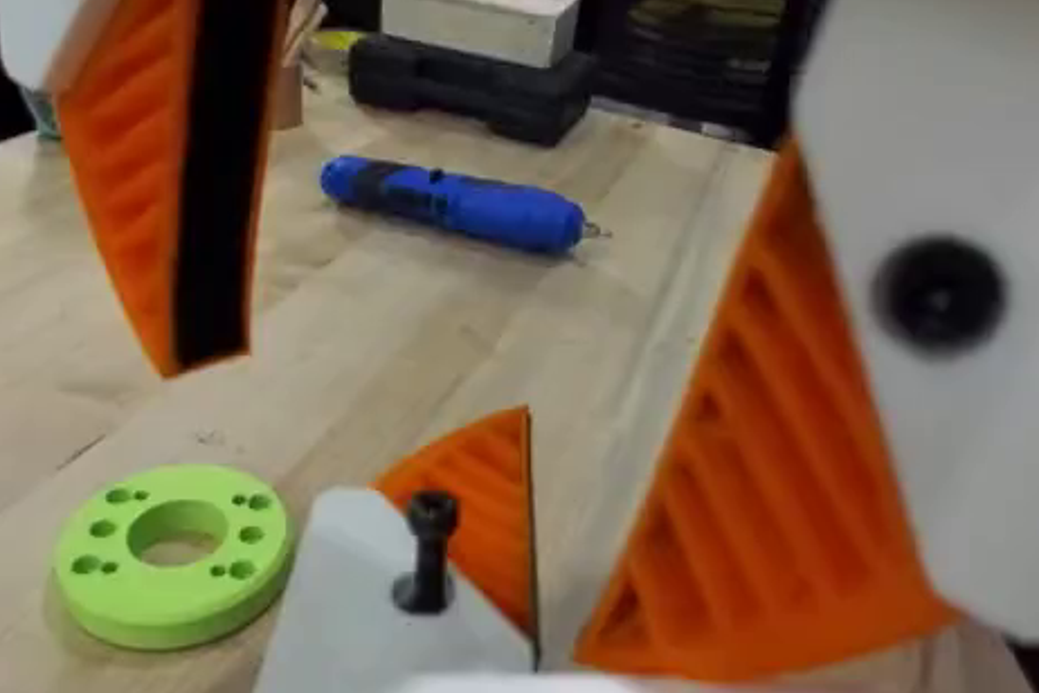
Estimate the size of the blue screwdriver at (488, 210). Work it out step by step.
True size ≈ 21.8 cm
Endpoints: (319, 177), (591, 231)
Size in pixels = √((591 − 319)² + (231 − 177)²) = 277 px
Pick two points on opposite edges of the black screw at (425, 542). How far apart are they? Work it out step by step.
True size ≈ 2.5 cm
Endpoints: (419, 615), (430, 492)
Size in pixels = √((430 − 419)² + (615 − 492)²) = 123 px
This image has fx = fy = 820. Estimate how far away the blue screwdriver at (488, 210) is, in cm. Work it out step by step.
Depth = focal length × true size ÷ size in pixels = 820 × 21.8 ÷ 277 = 64.5 cm
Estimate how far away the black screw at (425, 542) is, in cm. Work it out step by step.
Depth = focal length × true size ÷ size in pixels = 820 × 2.5 ÷ 123 = 16.7 cm
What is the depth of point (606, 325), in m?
0.562
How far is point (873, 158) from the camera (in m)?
0.083
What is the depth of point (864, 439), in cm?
10.0
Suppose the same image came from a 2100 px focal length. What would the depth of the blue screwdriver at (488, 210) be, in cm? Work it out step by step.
Depth = focal length × true size ÷ size in pixels = 2100 × 21.8 ÷ 277 = 165.3 cm
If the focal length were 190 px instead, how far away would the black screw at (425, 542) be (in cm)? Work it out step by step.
Depth = focal length × true size ÷ size in pixels = 190 × 2.5 ÷ 123 = 3.9 cm
